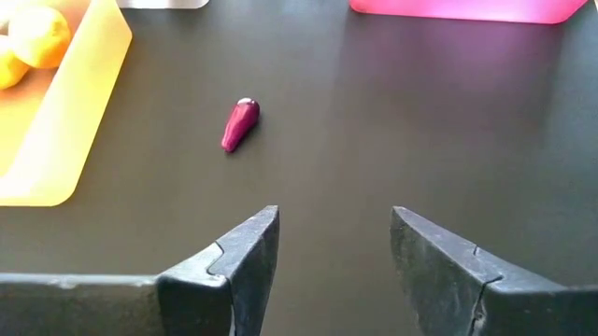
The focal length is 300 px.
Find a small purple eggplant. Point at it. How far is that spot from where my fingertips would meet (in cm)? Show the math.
Where the fingertips would meet: pixel (329, 223), depth ≈ 11.0 cm
Small purple eggplant: pixel (239, 123), depth ≈ 29.3 cm
Forward = object depth − fingertip depth = 29.3 − 11.0 = 18.3 cm
Right of the fingertips ≈ -7.0 cm
Down from the fingertips ≈ -6.5 cm
Straight-line distance = √(forward² + right² + down²) = √(18.3² + (-7.0)² + (-6.5)²) = 20.6 cm
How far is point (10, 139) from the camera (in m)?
0.332
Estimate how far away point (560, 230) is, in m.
0.245
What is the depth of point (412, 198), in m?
0.266
